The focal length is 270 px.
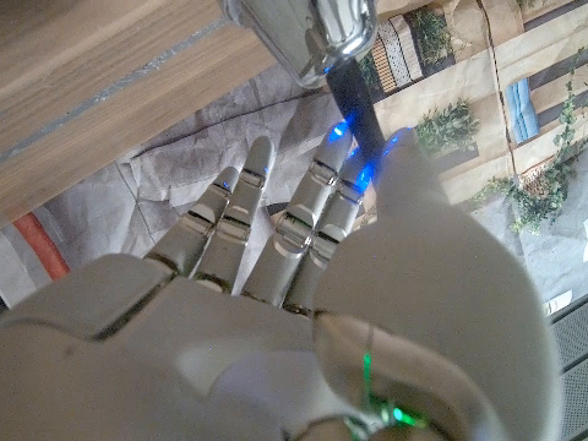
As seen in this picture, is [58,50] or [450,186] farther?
[450,186]

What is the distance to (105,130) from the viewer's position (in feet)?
1.172

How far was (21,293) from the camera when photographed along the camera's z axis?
0.520 m

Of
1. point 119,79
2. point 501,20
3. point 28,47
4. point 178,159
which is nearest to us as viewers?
point 28,47

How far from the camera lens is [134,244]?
54.4 centimetres

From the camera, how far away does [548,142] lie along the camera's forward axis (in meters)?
0.658

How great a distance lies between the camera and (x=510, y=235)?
0.669 m

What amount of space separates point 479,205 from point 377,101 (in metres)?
0.318

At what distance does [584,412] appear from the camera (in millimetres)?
1219

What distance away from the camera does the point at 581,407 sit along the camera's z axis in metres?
1.222

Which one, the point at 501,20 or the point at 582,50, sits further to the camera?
the point at 582,50

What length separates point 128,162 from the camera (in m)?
0.520

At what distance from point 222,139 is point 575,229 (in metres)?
0.837

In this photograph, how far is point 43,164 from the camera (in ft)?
1.114

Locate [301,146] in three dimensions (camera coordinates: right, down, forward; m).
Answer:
(0.014, -0.140, 0.570)

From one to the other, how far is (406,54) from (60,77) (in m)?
0.574

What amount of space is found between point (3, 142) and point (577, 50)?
100.0cm

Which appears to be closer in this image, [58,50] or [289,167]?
[58,50]

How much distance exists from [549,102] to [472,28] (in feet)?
0.782

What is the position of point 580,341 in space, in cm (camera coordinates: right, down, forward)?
(128.5, 50.7, 131.8)

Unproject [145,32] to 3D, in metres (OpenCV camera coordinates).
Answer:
(-0.124, -0.143, 0.223)

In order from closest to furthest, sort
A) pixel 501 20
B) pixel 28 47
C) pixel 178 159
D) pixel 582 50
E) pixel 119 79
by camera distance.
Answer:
pixel 28 47
pixel 119 79
pixel 178 159
pixel 501 20
pixel 582 50

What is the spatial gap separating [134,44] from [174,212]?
35.8 cm
